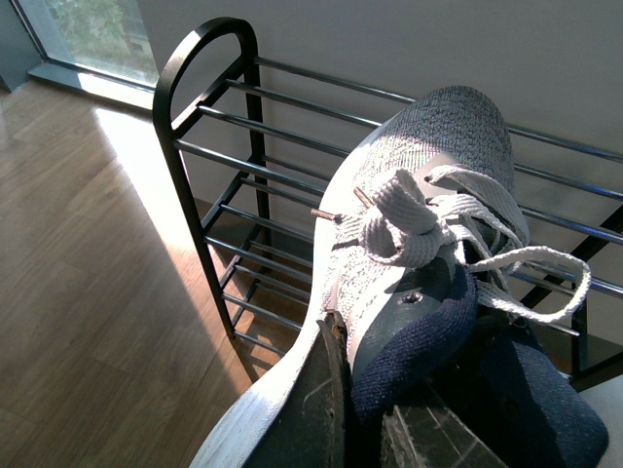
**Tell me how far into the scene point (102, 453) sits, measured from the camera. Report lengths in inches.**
26.1 inches

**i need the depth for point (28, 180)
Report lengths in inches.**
40.0 inches

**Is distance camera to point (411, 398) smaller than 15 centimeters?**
yes

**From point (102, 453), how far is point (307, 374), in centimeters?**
77.0 centimeters

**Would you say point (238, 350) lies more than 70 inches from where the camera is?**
no

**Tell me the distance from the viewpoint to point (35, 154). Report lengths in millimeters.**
1077 millimeters

